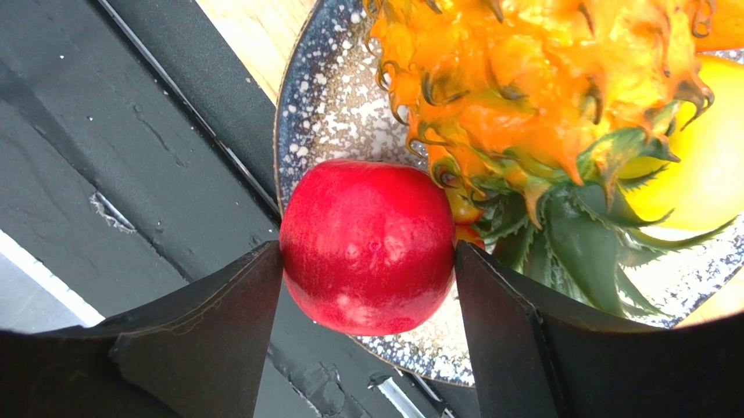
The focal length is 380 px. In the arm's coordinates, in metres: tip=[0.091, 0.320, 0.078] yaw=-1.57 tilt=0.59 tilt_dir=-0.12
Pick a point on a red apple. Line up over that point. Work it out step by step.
Red apple: at (367, 235)
Spot straight below the gripper: (365, 250)
Error right in the picture ≈ -0.001 m
Error up in the picture ≈ 0.014 m
Picture right, in the arm's axes = (cos(yaw), sin(yaw)) = (cos(-1.57), sin(-1.57)) = (0.001, -1.000)
Picture up, in the arm's axes = (-sin(yaw), cos(yaw)) = (1.000, 0.001)
Move = error right · picture right + error up · picture up = -0.001 · (0.001, -1.000) + 0.014 · (1.000, 0.001) = (0.014, 0.001) m
New position = tip + move = (0.091, 0.320) + (0.014, 0.001) = (0.105, 0.321) m
Distance to move = √(0.014² + 0.001²) = 0.014 m
Lined up already (within 0.02 m)? 0.014 < 0.02, so yes
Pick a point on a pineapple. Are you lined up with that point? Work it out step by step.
Pineapple: at (524, 78)
Spot straight below the gripper: (365, 250)
Error right in the picture ≈ 0.037 m
Error up in the picture ≈ 0.064 m
Picture right, in the arm's axes = (cos(yaw), sin(yaw)) = (cos(-1.57), sin(-1.57)) = (0.001, -1.000)
Picture up, in the arm's axes = (-sin(yaw), cos(yaw)) = (1.000, 0.001)
Move = error right · picture right + error up · picture up = 0.037 · (0.001, -1.000) + 0.064 · (1.000, 0.001) = (0.064, -0.037) m
New position = tip + move = (0.091, 0.320) + (0.064, -0.037) = (0.155, 0.283) m
Distance to move = √(0.064² + (-0.037)²) = 0.074 m
Lined up (within 0.02 m)? 0.074 ≥ 0.02, so no
